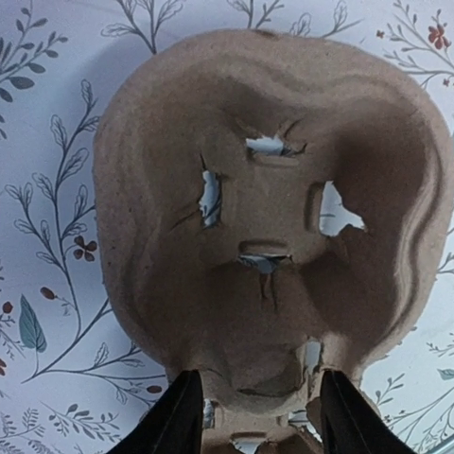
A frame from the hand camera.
From the end effector fingertips to the brown pulp cup carrier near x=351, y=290 it is 1.9 inches.
